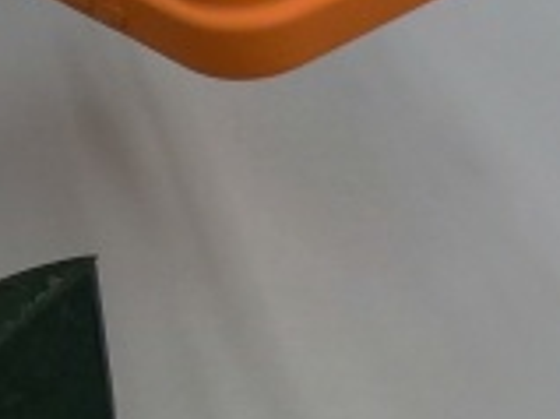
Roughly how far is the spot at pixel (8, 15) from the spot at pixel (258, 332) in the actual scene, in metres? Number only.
0.161
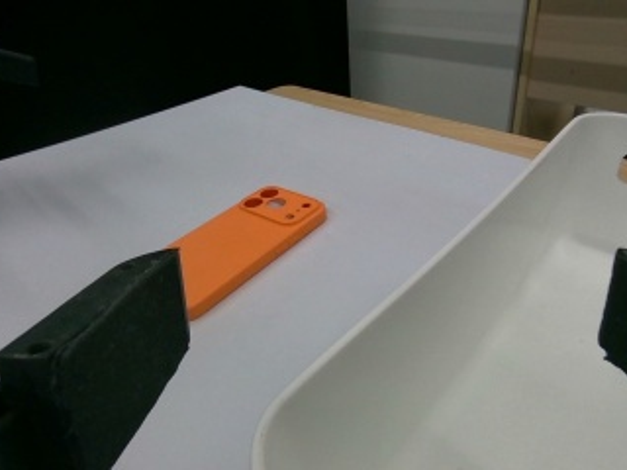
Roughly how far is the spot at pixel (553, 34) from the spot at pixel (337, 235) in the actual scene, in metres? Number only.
1.269
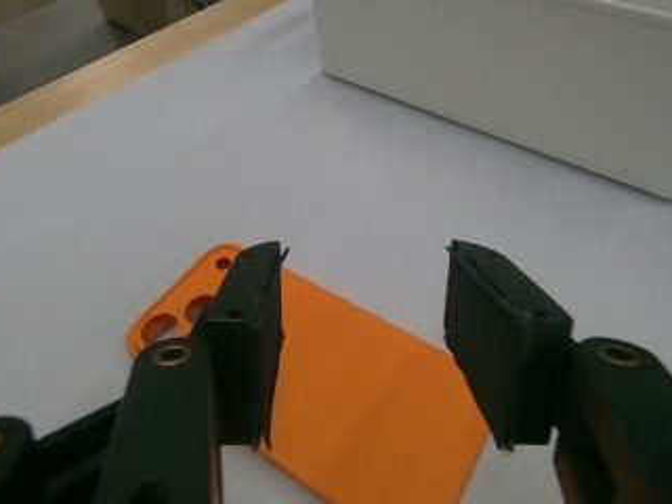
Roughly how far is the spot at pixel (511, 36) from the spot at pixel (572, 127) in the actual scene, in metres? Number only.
0.060
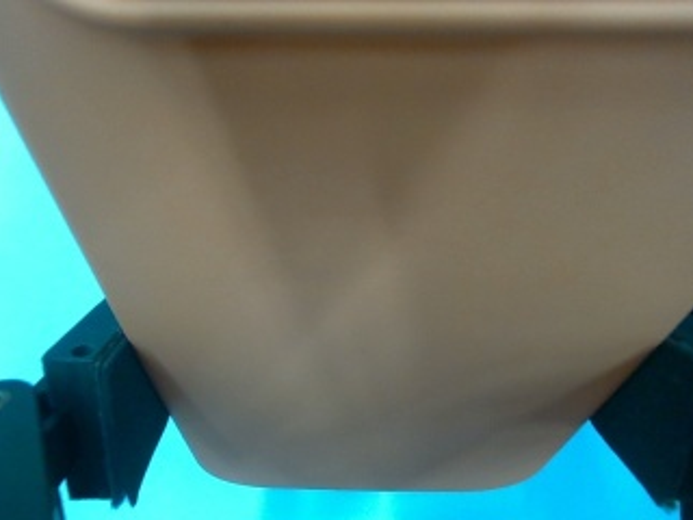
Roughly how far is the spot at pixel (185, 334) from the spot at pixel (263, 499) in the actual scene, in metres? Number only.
0.108
